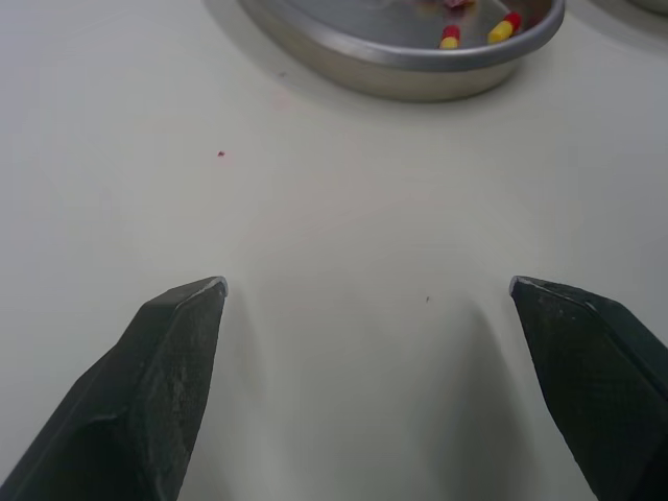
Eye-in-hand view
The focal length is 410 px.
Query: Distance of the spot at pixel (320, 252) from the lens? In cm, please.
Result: 11.4 centimeters.
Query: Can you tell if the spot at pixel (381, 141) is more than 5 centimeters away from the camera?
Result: Yes.
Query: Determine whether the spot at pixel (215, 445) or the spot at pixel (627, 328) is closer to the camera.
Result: The spot at pixel (627, 328).
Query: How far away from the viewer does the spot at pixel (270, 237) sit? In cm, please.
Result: 11.5 centimeters.
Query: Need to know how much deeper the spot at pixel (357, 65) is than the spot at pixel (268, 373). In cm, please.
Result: 3.9 centimeters.
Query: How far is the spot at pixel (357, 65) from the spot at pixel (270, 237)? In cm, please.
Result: 6.6 centimeters.
